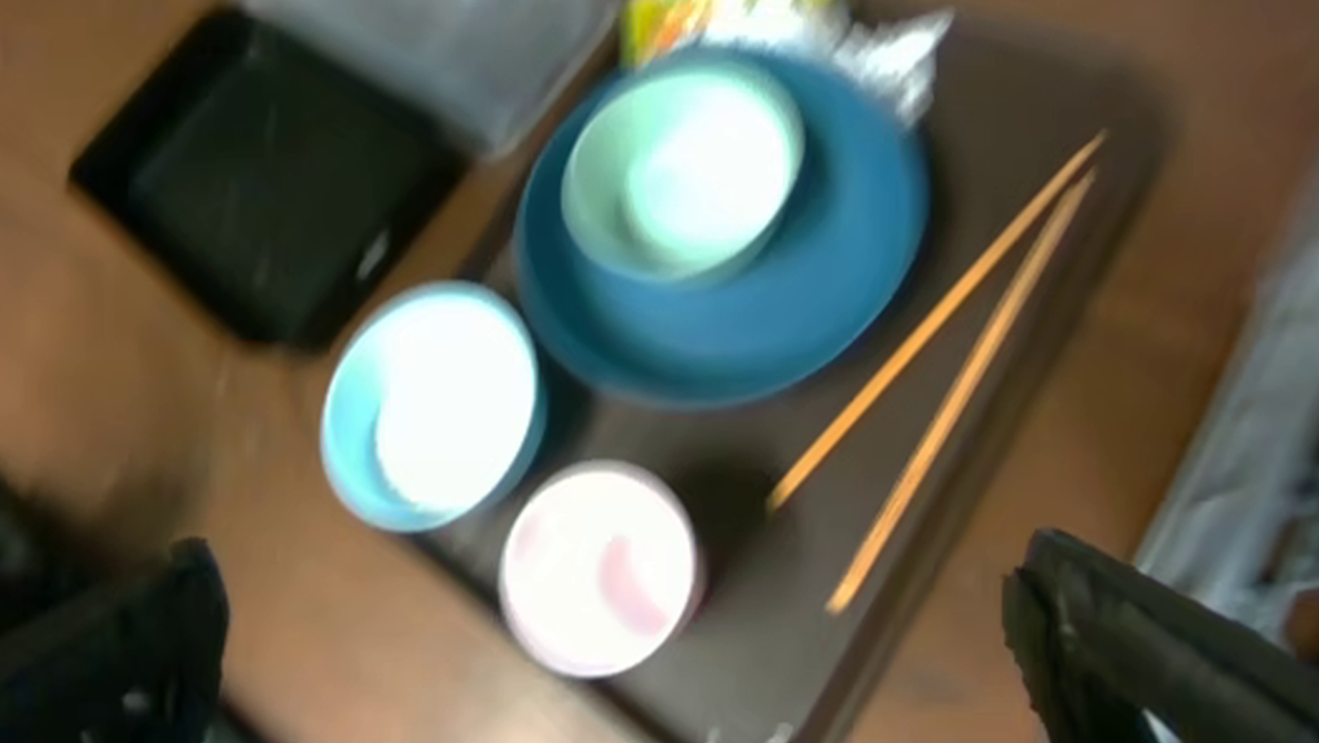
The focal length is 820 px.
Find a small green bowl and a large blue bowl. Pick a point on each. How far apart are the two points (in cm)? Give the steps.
Small green bowl: at (688, 149), depth ≈ 46.5 cm
Large blue bowl: at (721, 343), depth ≈ 42.5 cm
Offset in the image plane ≈ 10.9 cm
Depth offset = 46.5 - 42.5 = 4.0 cm
Distance = √(offset in the image plane² + depth offset²) = √(10.9² + 4.0²) = 11.6 cm
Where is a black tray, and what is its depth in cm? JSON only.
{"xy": [748, 688], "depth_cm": 36.6}
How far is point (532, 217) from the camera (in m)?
0.44
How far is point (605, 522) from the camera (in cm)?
32.8
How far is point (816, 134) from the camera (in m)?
0.43
